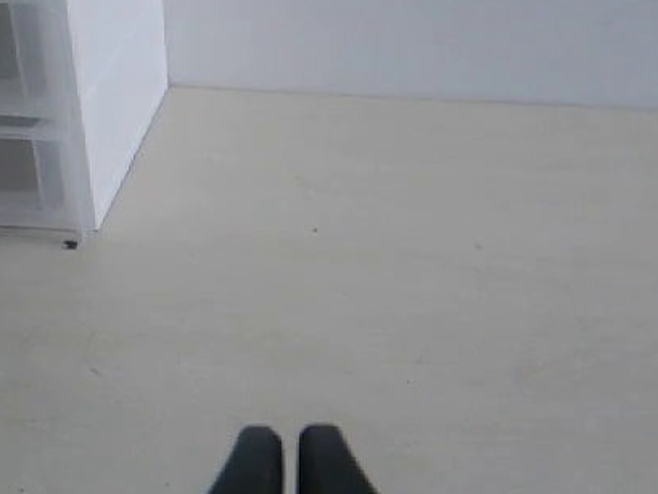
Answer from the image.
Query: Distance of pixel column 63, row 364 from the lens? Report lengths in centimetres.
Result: 38.6
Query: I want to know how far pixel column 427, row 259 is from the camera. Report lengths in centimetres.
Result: 48.0
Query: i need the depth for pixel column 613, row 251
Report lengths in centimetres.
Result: 49.8
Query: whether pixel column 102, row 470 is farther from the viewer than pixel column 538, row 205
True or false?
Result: false
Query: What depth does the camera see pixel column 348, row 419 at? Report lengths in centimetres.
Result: 36.6
